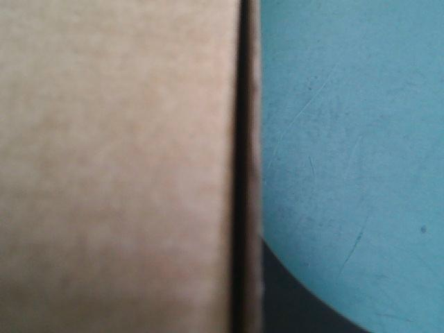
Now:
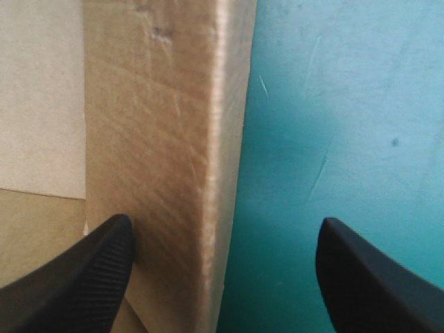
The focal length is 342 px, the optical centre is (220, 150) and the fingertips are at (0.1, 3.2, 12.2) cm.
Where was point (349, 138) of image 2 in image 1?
[382, 219]
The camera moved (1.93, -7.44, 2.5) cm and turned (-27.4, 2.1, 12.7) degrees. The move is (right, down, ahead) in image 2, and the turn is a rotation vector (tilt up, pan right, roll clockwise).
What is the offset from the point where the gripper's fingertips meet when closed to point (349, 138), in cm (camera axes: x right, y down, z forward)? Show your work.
Same point in image 1: (382, 219)
Lens distortion: small
With the camera's turn undone = (382, 219) rotated by (27.4, -2.1, -12.7) degrees = (366, 16)
Parallax in y = 16 - 138 = -122 px
Pixels from centre = 16 - 150 = -134 px
Depth = (focal length * move down - pixels from centre * move ahead) / parallax = (342 * (-7.44) - (-134) * 2.5) / (-122) = (-2544.48 - (-335)) / (-122) = -2209.48 / (-122) = 18.1 cm
Right of the camera = (x - centre x) * depth / focal length = (349 - 220) * 18.1 / 342 = 6.8 cm
Down from the camera = (y - centre y) * depth / focal length = (138 - 150) * 18.1 / 342 = -0.6 cm
Offset = (right, down, depth) - fingertips = (6.8, -0.6, 18.1) - (0.1, 3.2, 12.2) = (6.7, -3.8, 5.9) cm
Would closing now pinch that exact spot? no
